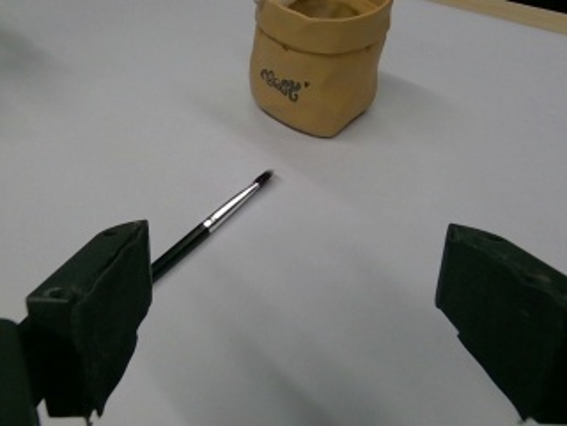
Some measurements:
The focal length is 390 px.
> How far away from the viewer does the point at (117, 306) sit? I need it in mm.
about 74 millimeters
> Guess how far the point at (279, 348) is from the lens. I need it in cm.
about 16.6 centimeters
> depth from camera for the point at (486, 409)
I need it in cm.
about 15.0 centimeters
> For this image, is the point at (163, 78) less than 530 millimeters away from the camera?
yes
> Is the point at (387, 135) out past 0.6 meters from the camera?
no
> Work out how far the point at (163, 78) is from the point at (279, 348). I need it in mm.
about 239 millimeters
